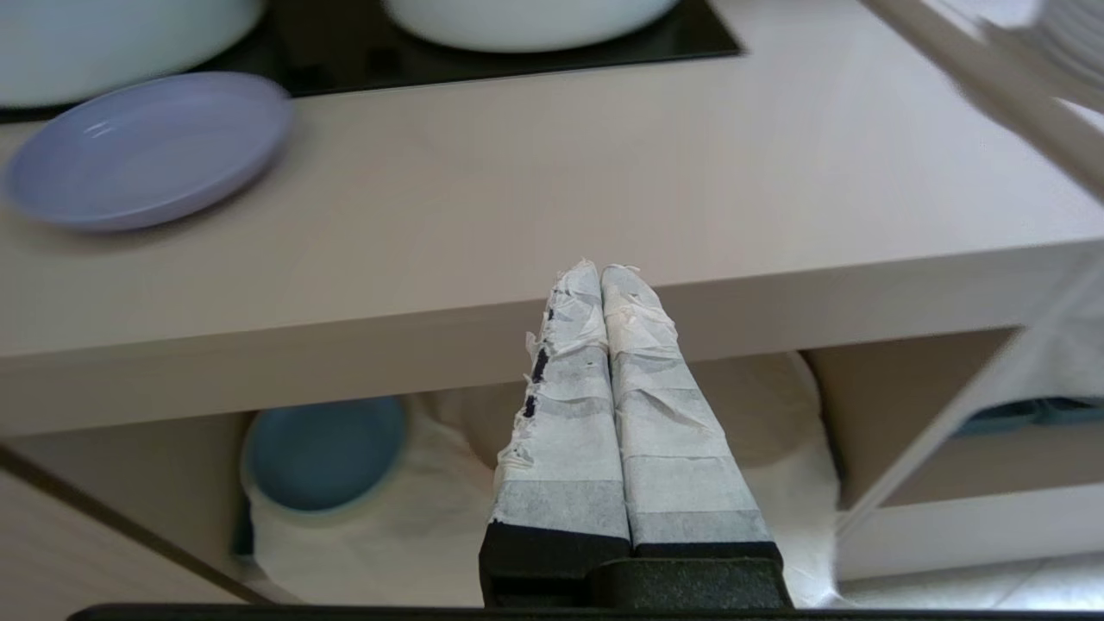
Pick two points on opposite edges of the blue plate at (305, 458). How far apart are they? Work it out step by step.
Actual span: about 19.6 cm
Opposite edges: (247, 465), (402, 448)
Apparent span = sqrt((402 - 247)^2 + (465 - 448)^2) = 156 px
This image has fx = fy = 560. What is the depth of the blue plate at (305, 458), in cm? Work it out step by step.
Depth = focal length * actual span / apparent span = 560 * 19.6 / 156 = 70.4 cm
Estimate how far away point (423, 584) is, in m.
0.70
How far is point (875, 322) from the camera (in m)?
0.39
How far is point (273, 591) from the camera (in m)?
0.72
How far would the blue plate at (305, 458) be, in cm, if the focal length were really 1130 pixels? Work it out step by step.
Depth = focal length * actual span / apparent span = 1130 * 19.6 / 156 = 142.0 cm
